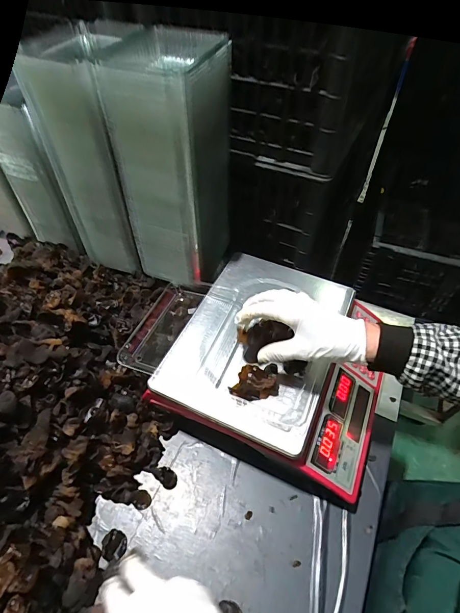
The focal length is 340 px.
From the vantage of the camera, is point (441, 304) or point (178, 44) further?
point (441, 304)

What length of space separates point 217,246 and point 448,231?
653 mm

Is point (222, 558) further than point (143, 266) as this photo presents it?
No

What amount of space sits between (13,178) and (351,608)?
2.717 feet

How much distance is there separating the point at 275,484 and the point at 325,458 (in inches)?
3.47

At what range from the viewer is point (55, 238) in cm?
72.9

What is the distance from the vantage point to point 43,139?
535 mm

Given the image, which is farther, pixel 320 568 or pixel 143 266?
pixel 143 266

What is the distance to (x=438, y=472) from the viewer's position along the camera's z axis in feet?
3.894

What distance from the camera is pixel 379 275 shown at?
2.332 ft

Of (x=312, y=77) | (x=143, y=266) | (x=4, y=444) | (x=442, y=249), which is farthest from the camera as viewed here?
(x=442, y=249)

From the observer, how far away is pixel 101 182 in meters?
0.548

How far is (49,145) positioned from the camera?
0.538 metres

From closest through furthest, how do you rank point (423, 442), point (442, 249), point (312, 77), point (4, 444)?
point (4, 444) → point (312, 77) → point (442, 249) → point (423, 442)

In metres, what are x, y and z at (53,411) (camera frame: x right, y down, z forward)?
(-0.229, 0.136, 0.446)

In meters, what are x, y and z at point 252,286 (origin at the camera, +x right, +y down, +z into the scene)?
(0.037, -0.034, 0.576)

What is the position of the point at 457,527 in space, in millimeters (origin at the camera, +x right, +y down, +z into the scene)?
(234, 227, 355)

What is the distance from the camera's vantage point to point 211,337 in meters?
0.514

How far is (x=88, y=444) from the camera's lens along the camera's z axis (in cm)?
47.2

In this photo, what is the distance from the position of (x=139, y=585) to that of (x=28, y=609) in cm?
10.6

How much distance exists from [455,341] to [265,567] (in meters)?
0.352

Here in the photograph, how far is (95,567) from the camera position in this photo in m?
0.401

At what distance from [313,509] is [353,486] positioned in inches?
2.50
